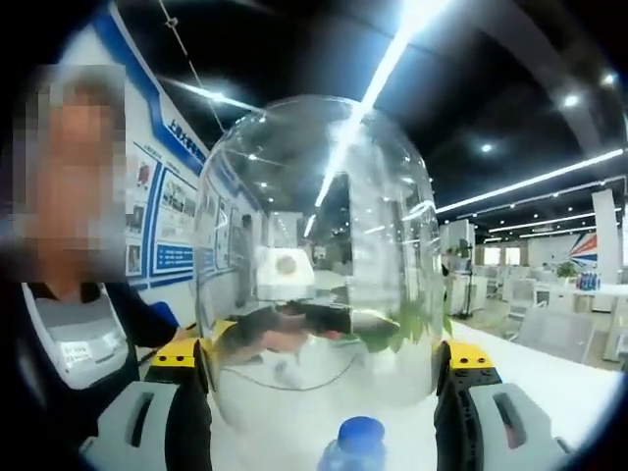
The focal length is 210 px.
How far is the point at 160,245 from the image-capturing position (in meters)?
1.60

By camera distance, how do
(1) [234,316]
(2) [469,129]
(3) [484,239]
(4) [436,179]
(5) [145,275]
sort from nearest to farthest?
(1) [234,316] < (5) [145,275] < (2) [469,129] < (4) [436,179] < (3) [484,239]

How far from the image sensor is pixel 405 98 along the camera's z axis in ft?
5.52

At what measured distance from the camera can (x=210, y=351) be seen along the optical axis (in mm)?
75

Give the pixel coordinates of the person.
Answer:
(74, 294)

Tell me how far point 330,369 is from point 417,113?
2.58 metres

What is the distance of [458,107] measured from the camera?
152.5cm

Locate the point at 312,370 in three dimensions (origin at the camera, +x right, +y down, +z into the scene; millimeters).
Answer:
(-3, 50, 69)

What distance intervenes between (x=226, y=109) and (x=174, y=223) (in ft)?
5.09

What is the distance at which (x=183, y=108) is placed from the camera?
5.223ft

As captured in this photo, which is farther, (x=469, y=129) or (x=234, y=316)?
(x=469, y=129)

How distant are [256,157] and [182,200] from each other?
2.50m

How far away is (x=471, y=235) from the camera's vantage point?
144.96 inches

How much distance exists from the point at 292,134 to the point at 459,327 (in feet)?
4.11

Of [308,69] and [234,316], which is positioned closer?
[234,316]

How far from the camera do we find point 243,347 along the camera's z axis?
0.07m

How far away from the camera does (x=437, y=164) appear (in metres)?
2.69

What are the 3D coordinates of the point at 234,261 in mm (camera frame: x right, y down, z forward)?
(-36, 9, 81)
